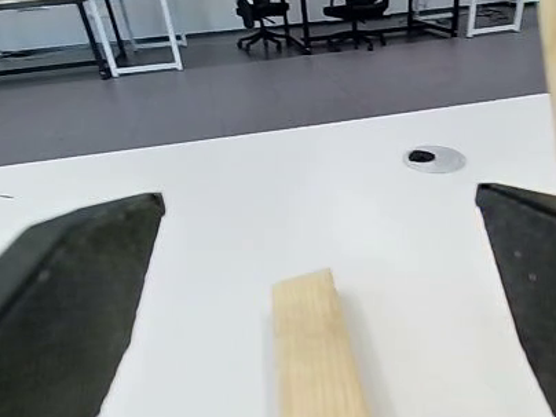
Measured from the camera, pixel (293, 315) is 0.228 meters away.
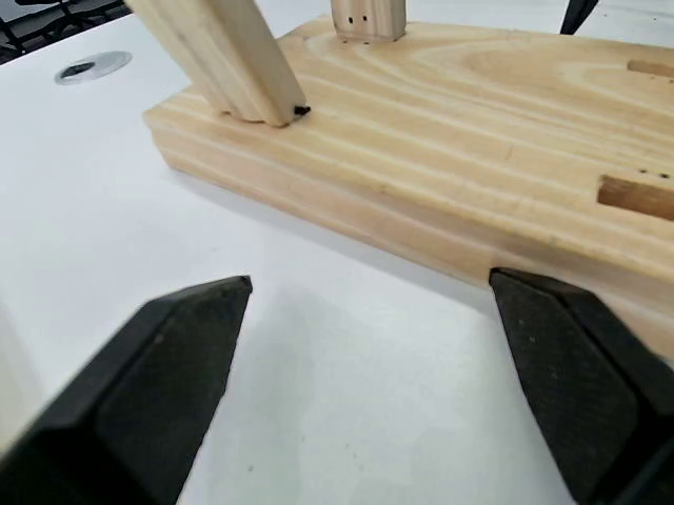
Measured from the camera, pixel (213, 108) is 0.151 meters away.
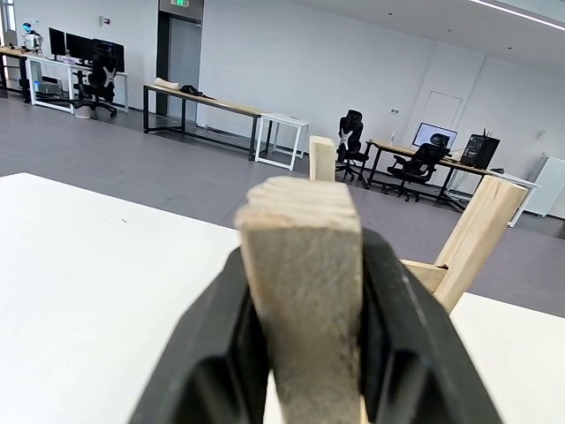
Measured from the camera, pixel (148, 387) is 0.050 meters away.
